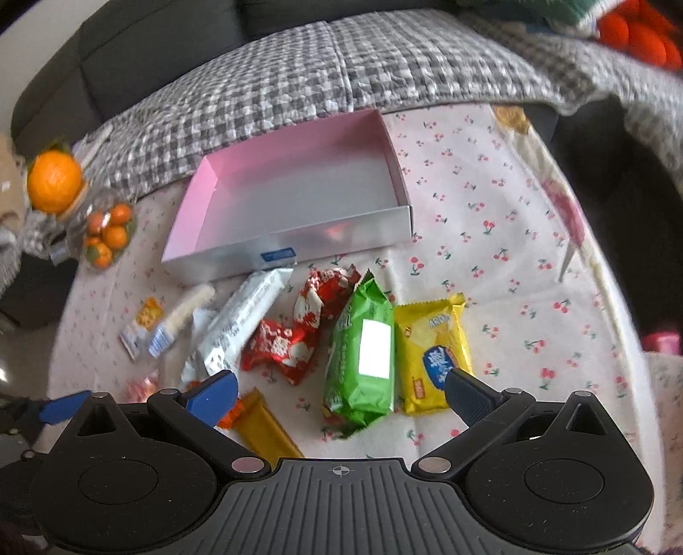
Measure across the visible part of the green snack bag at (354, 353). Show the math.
Physical size ≈ 4.3 cm
Endpoints: (329, 352), (393, 355)
Size in pixels = √((393 − 329)² + (355 − 352)²) = 64 px
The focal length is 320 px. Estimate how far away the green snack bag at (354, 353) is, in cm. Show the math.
Distance from the camera = focal length × physical size / size in pixels = 320 × 4.3 / 64 = 21.5 cm
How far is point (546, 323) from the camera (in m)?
0.225
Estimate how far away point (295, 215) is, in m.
0.345
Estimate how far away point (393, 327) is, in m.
0.222
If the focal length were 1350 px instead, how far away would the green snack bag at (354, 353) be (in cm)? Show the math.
Distance from the camera = focal length × physical size / size in pixels = 1350 × 4.3 / 64 = 90.7 cm
